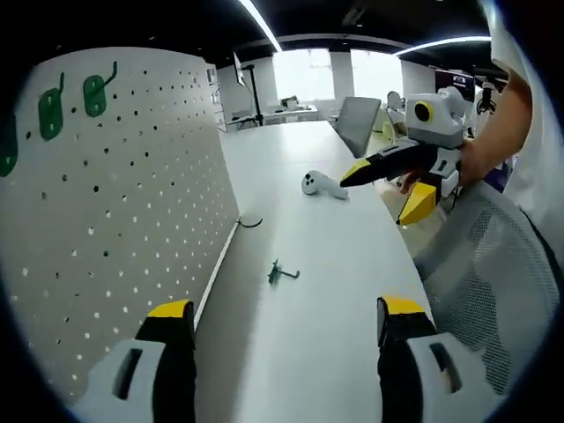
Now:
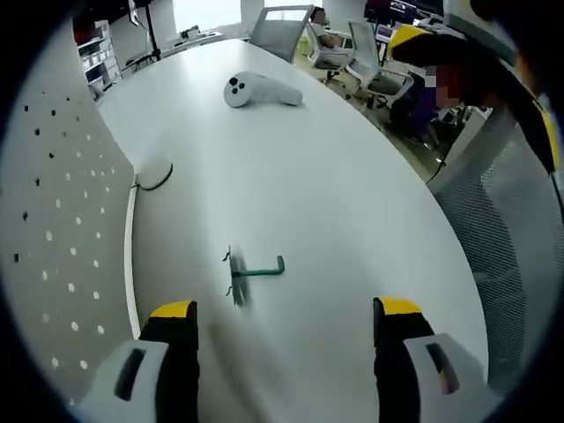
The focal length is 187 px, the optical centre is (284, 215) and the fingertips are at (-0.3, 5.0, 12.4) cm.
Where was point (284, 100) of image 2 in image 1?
[336, 195]
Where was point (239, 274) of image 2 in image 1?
[276, 270]
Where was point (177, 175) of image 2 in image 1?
[263, 225]
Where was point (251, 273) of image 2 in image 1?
[282, 272]
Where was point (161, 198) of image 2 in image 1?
[251, 234]
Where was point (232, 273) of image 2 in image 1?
[273, 269]
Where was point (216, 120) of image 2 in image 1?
[294, 196]
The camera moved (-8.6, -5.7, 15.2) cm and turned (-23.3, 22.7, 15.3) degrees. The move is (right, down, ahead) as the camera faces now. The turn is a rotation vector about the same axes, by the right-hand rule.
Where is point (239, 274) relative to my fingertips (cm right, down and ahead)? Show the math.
Match in image 1: (276, 270)
Lens distortion: small
Corrected for the turn = (276, 270) rotated by (23.3, -22.7, -15.3) degrees = (204, 204)
Shift in y = 204 - 274 = -70 px
Pixels from centre = 204 - 215 = -11 px
Depth = (focal length * move down - pixels from centre * move ahead) / shift = (187 * (-5.7) - (-11) * 15.2) / (-70) = (-1065.9 - (-167.2)) / (-70) = -898.7 / (-70) = 12.8 cm
Right of the camera: about -3.3 cm
Down from the camera: about 4.3 cm
Offset = (right, down, depth) - fingertips = (-3.3, 4.3, 12.8) - (-0.3, 5.0, 12.4) = (-3.0, -0.7, 0.4) cm
If I closed now, would that point be between the fingertips? maybe
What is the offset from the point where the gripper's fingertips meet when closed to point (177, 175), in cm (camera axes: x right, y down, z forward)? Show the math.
Match in image 1: (263, 225)
Lens distortion: too large to triangulate
Depth: about 18.9 cm
Right of the camera: about -12.5 cm
Down from the camera: about -4.6 cm
Offset = (right, down, depth) - fingertips = (-12.5, -4.6, 18.9) - (-0.3, 5.0, 12.4) = (-12.2, -9.6, 6.5) cm
If I closed now, would that point be between the fingertips? no
